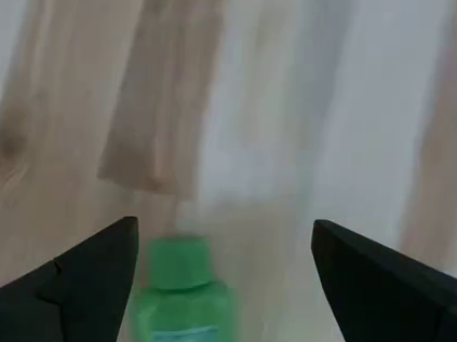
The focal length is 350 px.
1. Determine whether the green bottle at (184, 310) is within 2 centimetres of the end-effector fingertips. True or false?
false
